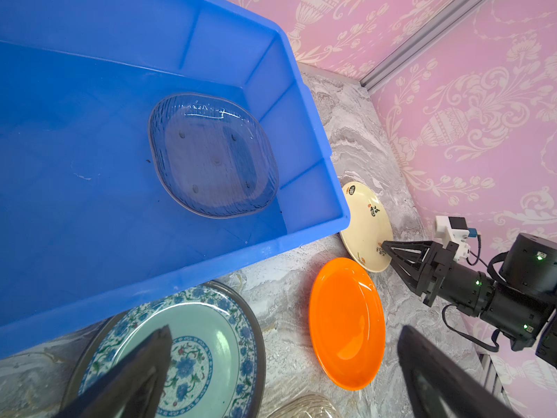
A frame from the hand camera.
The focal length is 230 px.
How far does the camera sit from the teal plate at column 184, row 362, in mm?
208

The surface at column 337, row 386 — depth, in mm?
272

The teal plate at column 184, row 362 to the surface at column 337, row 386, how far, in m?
0.177

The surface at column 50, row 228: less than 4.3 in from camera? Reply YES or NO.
NO

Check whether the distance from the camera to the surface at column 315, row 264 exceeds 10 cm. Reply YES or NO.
YES

